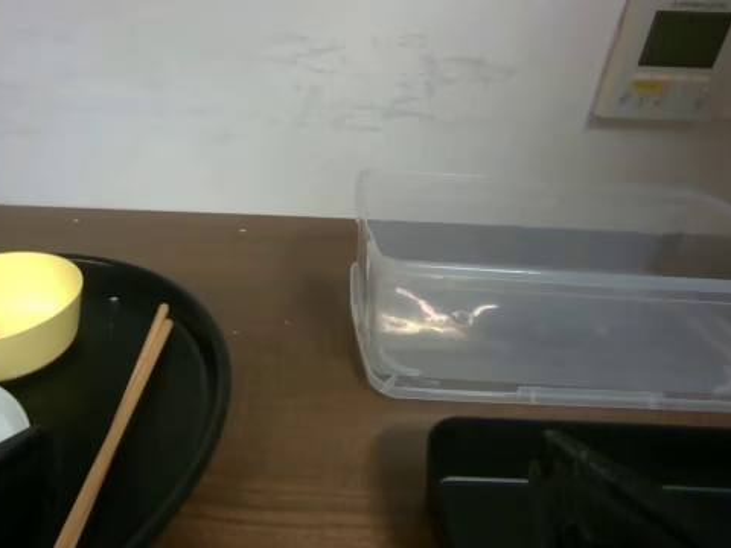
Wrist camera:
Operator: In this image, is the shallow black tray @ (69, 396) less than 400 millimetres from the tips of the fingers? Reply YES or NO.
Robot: YES
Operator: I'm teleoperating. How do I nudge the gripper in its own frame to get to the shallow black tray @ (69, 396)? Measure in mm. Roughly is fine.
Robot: left 153 millimetres; down 144 millimetres; forward 195 millimetres
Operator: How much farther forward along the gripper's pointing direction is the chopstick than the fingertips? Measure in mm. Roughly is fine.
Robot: roughly 259 millimetres
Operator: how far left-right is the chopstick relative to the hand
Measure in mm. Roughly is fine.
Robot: left 104 millimetres
